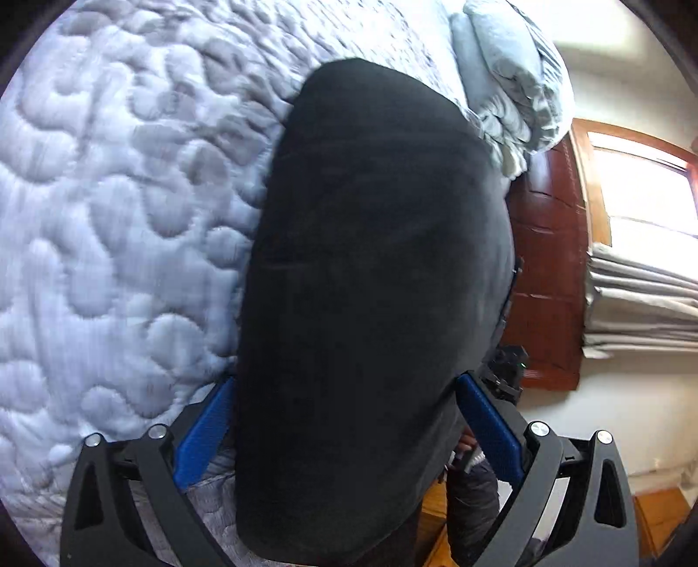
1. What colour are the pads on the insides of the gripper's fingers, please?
The pads are blue.
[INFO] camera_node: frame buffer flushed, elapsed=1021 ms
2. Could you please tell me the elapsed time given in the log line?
1021 ms
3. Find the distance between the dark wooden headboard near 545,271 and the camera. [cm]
114.4 cm
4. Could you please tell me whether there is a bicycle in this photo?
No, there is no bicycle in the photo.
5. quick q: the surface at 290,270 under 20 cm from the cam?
yep
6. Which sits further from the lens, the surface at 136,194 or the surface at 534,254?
the surface at 534,254
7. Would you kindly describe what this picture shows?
A gripper with two fingers is positioned around a large dark, soft-looking object over a quilted bed cover, with a window and a bundle of pale bedding in the background.
